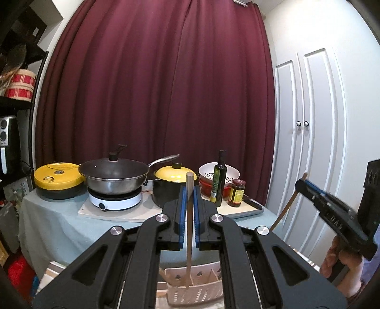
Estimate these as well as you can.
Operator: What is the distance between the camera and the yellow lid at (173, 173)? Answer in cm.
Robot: Looks like 60.1 centimeters.
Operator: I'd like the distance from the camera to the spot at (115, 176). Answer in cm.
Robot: About 46.3 centimeters from the camera.
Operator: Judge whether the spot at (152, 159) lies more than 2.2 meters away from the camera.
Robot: no
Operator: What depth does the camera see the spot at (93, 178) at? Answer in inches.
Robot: 16.7 inches, roughly.
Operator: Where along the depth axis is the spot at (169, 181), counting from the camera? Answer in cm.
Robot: Its depth is about 57.3 centimeters.
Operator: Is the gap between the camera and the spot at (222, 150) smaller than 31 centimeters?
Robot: no
